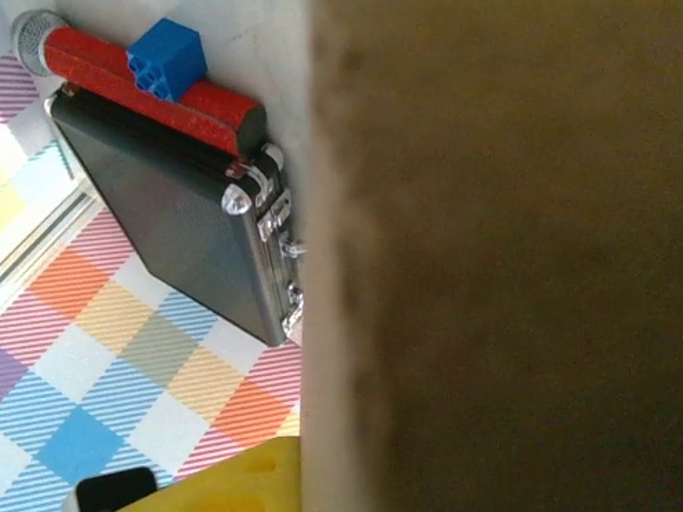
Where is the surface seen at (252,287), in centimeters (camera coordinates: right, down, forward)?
(-8.2, 2.9, 48.8)

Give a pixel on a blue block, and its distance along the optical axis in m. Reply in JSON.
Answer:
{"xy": [166, 55], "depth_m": 0.339}

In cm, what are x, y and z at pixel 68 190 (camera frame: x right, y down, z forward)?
(-41.9, -10.1, 79.6)

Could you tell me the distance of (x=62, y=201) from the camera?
805 millimetres

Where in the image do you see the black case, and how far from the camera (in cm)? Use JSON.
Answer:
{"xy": [175, 227], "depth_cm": 46.6}

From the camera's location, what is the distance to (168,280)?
25.28 inches

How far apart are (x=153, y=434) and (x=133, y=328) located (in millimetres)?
160

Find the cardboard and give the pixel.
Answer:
(524, 262)

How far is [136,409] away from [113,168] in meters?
0.456

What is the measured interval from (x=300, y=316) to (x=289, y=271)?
0.103m

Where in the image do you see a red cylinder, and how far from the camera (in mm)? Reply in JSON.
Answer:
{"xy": [98, 62], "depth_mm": 385}

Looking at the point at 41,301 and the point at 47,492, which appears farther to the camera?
the point at 41,301

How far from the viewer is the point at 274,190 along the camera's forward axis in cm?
40.4

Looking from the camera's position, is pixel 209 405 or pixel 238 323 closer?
pixel 238 323

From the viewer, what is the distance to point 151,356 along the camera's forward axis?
0.793 meters

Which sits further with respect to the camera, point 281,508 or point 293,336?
point 293,336

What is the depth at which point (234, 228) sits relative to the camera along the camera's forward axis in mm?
400

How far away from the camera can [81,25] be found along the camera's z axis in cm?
42.2

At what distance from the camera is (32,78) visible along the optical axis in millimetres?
573

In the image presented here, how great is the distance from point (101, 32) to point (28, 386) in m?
0.551

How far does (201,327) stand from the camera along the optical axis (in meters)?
0.827
